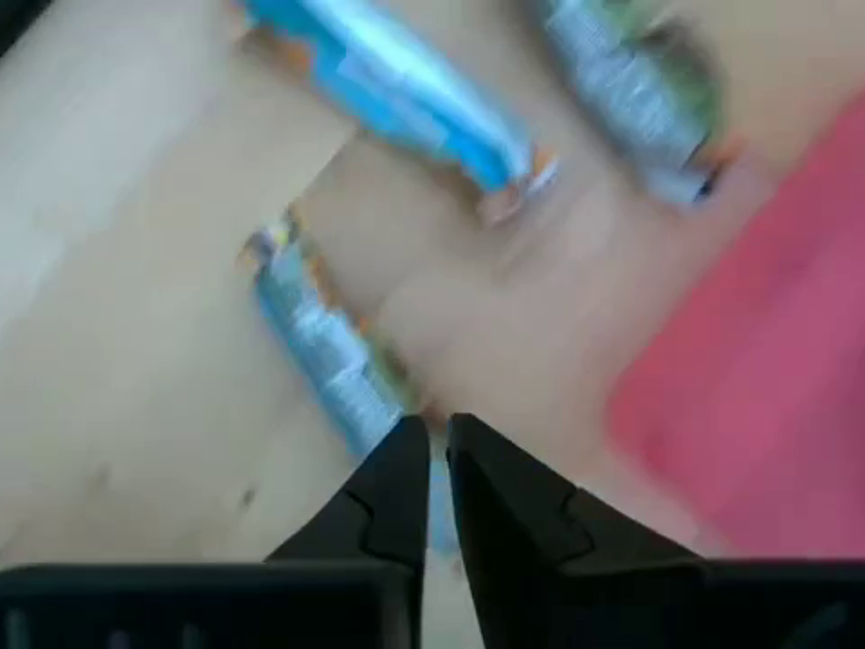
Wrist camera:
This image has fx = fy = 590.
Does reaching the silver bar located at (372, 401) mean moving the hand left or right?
Left

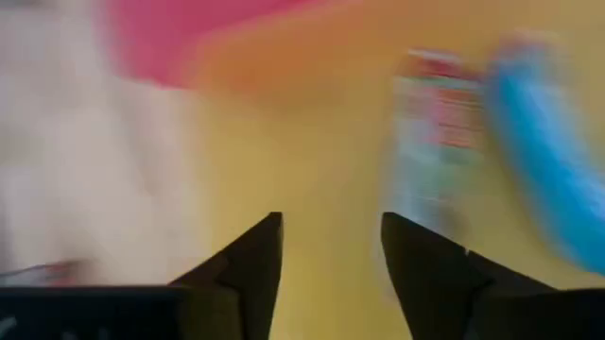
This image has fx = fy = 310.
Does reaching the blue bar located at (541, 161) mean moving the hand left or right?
Right

